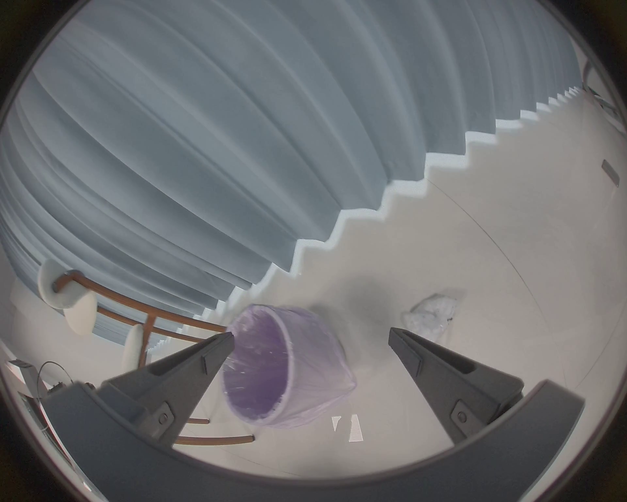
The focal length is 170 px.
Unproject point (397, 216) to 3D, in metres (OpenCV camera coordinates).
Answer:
(0.259, -0.105, 0.479)

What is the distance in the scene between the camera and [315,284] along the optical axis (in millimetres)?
562

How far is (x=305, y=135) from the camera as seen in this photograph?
1.170 feet

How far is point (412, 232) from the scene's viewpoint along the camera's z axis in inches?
16.89

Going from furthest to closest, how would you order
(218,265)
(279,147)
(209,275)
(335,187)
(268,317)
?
(209,275) > (218,265) > (335,187) > (279,147) > (268,317)

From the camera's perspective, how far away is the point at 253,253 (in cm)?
65.8

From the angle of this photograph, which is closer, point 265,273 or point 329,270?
point 329,270

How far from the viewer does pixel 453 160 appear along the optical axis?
1.347 feet

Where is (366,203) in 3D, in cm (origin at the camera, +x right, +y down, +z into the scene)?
(17.5, -15.0, 51.9)

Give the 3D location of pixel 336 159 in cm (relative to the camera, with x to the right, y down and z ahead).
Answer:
(6.0, -22.9, 39.5)

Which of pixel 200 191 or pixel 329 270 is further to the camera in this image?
pixel 329 270

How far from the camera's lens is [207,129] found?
10.94 inches

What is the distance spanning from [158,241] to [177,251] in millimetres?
75

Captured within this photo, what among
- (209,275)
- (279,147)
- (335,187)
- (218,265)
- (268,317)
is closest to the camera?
(268,317)

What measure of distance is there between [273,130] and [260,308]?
41.4cm

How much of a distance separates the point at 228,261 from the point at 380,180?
24.11 inches

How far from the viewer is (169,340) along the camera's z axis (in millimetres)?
1183

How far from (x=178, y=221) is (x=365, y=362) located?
67.6cm

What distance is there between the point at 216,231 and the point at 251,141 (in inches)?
13.36

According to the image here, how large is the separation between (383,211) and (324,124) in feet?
1.072

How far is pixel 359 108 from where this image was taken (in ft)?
1.059

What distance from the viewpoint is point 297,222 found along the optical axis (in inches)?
22.28

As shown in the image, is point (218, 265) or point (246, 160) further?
point (218, 265)
